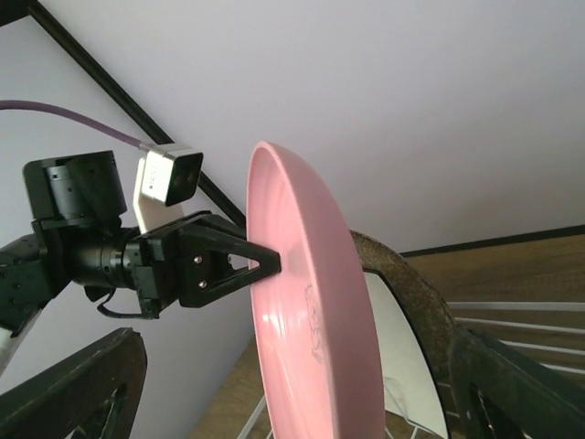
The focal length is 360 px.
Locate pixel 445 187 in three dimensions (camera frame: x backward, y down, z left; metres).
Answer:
(-0.624, -0.055, -0.272)

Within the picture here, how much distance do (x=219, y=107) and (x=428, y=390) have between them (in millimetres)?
653

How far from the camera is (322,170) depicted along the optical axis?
2.464ft

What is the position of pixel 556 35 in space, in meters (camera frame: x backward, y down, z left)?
(-0.402, -0.210, -0.302)

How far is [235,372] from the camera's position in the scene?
34.55 inches

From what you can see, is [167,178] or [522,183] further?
[522,183]

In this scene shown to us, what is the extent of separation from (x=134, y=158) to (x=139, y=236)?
2.312 feet

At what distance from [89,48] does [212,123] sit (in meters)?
0.373

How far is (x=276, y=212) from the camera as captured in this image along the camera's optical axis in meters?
0.257

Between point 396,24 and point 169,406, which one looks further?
point 169,406

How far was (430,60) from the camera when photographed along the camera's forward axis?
48.8cm

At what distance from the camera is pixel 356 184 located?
28.55 inches

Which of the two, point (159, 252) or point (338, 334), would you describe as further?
point (159, 252)

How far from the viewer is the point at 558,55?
413 millimetres

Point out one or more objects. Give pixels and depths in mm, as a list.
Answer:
- speckled grey plate (407, 287): 389 mm

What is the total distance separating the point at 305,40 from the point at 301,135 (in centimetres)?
19.0

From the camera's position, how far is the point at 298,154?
0.751 meters

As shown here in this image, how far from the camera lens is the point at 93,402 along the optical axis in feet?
0.238
